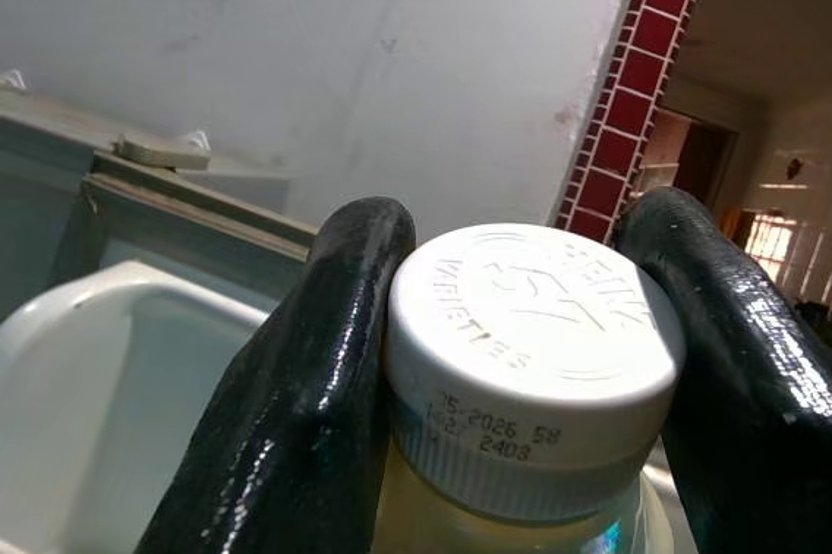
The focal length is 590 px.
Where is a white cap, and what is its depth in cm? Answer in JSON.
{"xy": [535, 349], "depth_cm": 6.4}
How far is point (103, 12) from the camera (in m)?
0.832
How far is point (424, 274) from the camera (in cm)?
7.5
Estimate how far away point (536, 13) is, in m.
0.780
